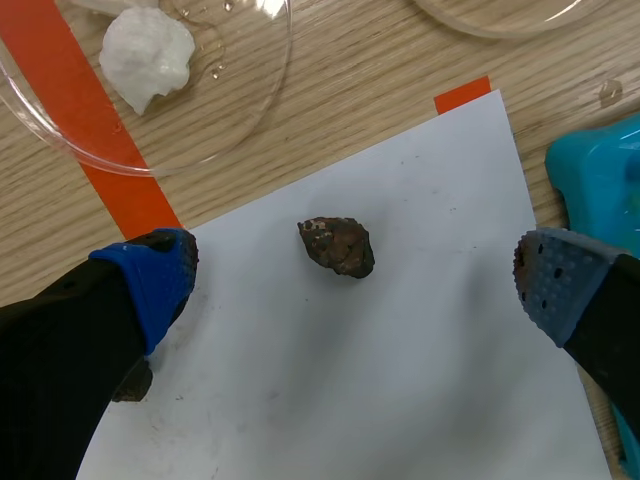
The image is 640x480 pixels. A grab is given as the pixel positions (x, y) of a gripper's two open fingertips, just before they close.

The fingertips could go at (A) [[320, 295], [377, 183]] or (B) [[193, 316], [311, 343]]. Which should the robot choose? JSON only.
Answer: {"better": "A", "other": "misses"}

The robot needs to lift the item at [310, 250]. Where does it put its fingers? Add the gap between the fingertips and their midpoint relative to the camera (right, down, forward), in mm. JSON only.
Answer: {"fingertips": [[314, 284], [362, 185]], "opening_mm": 39, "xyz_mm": [5, -4, 137]}

